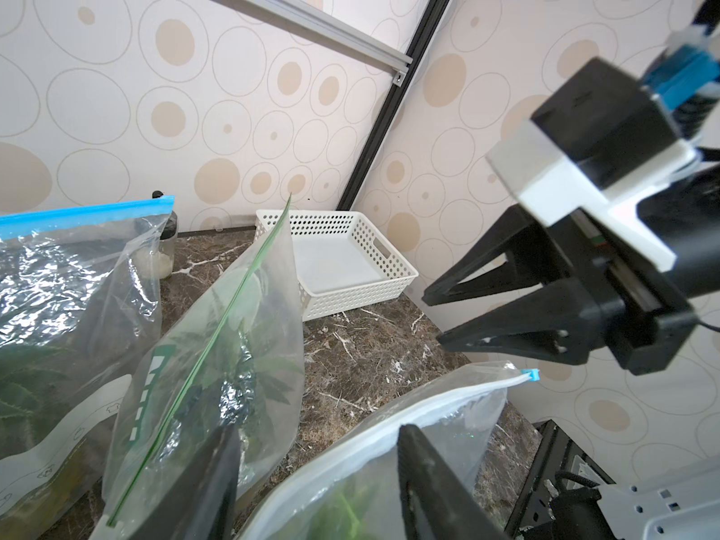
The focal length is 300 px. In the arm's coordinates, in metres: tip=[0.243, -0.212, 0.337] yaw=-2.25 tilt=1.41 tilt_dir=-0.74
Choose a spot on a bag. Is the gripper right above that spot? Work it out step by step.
Bag: at (23, 313)
Going straight down, the gripper lands at: (290, 475)
Gap right in the picture ≈ -0.142 m
Gap up in the picture ≈ 0.073 m
Picture right, in the arm's axes = (cos(yaw), sin(yaw)) = (cos(-2.25), sin(-2.25)) = (-0.628, -0.778)
Picture up, in the arm's axes = (-sin(yaw), cos(yaw)) = (0.778, -0.628)
Move = gap right × picture right + gap up × picture up = -0.142 × (-0.628, -0.778) + 0.073 × (0.778, -0.628) = (0.146, 0.065) m
Target = tip + move = (0.243, -0.212) + (0.146, 0.065) = (0.389, -0.147) m
Distance to move = √(0.146² + 0.065²) = 0.160 m
Lined up (within 0.02 m)? 0.160 ≥ 0.02, so no
